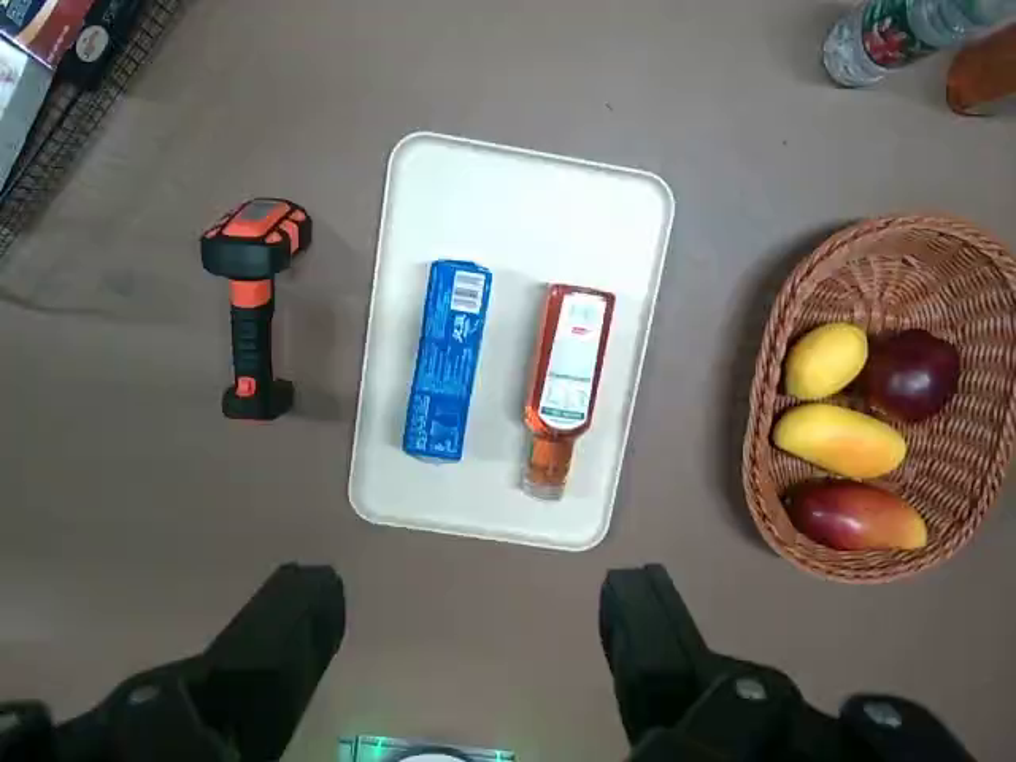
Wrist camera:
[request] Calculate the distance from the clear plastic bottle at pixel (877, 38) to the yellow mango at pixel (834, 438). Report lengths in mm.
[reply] 339 mm.
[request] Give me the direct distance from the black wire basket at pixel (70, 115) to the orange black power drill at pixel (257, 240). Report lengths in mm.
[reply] 243 mm.
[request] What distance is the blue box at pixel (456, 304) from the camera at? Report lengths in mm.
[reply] 528 mm.
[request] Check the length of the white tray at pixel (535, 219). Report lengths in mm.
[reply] 378 mm.
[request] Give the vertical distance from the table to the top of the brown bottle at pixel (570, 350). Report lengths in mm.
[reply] 61 mm.
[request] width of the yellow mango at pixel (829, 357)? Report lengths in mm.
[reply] 70 mm.
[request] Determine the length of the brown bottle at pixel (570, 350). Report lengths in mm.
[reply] 197 mm.
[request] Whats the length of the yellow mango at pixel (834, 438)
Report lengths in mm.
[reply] 121 mm.
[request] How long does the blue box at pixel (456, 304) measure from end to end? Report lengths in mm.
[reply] 175 mm.
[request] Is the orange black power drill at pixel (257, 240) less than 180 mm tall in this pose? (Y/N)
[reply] Y.
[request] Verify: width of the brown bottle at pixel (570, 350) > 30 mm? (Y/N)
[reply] Y.
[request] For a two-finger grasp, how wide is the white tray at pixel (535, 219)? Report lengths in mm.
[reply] 264 mm.
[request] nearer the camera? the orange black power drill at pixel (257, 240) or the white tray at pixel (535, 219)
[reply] The orange black power drill.
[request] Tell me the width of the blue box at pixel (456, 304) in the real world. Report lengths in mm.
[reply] 51 mm.
